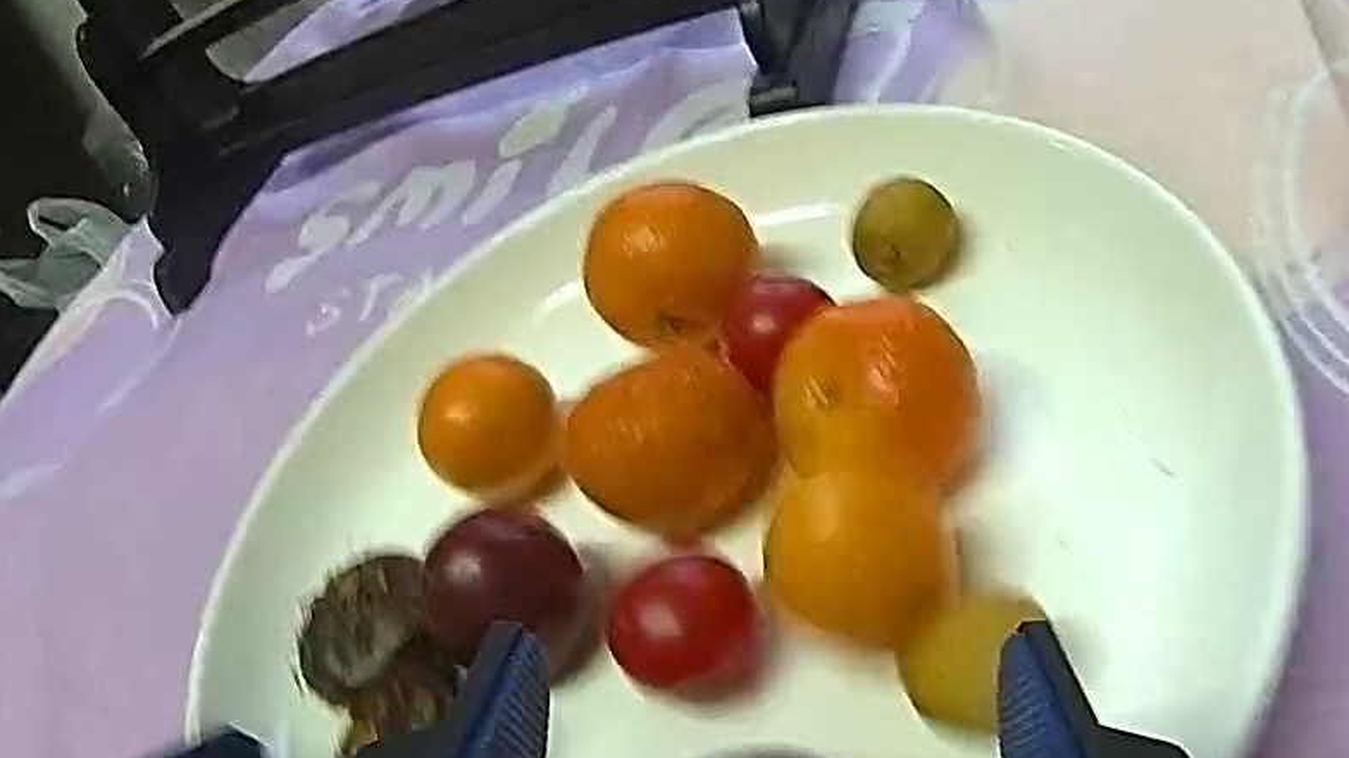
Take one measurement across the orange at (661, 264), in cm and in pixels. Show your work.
Actual size ≈ 4.3 cm
Opposite edges: (620, 335), (705, 189)
Size in the image = √((705 − 620)² + (335 − 189)²) = 169 px
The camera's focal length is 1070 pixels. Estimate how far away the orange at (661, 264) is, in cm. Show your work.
Distance = focal length × actual size ÷ size in the image = 1070 × 4.3 ÷ 169 = 27.2 cm
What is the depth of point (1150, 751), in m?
0.093
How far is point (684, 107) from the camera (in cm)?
38.0
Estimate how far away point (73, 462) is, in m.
0.402
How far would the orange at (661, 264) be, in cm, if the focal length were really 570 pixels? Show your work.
Distance = focal length × actual size ÷ size in the image = 570 × 4.3 ÷ 169 = 14.5 cm
